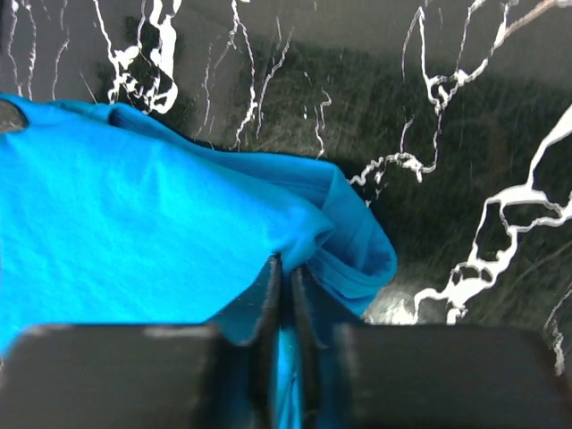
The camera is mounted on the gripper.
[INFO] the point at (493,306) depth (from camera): 14.9 centimetres
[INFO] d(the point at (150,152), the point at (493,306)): 17.8 centimetres
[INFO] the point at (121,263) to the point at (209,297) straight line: 6.2 centimetres
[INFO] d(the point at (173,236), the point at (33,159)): 11.0 centimetres
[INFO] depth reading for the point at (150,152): 18.1 centimetres
